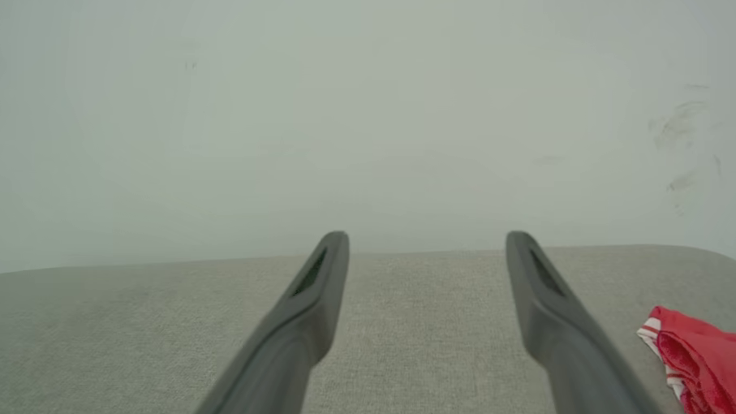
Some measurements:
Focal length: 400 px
From the camera, how far is the spot at <570, 355>? Tell me briefly.
=> Roughly 6.9 cm.
Along the viewing direction, how far away is the spot at <669, 288>? Tell me briefly.
=> Roughly 35.5 cm.
What depth would a depth sensor at the camera report for the spot at <217, 92>? Tell me briefly.
=> Around 68.0 cm.
How far does the spot at <570, 355> sit from the spot at <62, 317>? Tell me briefly.
=> About 53.9 cm, straight-line.
Is the spot at <421, 7> out past 98 cm from the camera? Yes or no?
=> no
how far away is the spot at <242, 396> from the spot at <421, 7>
Tell me briefly.
=> 60.5 cm
What's the depth of the spot at <242, 396> in this frame? Tell me briefly.
=> 6.3 cm.
